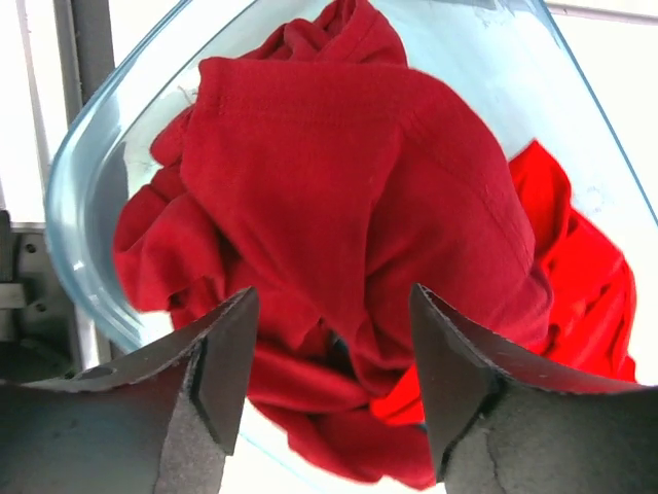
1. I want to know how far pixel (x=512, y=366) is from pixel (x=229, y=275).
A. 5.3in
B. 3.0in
A
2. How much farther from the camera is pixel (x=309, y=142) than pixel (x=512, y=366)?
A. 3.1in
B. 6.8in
A
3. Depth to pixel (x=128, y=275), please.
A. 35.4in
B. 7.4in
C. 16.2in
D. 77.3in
B
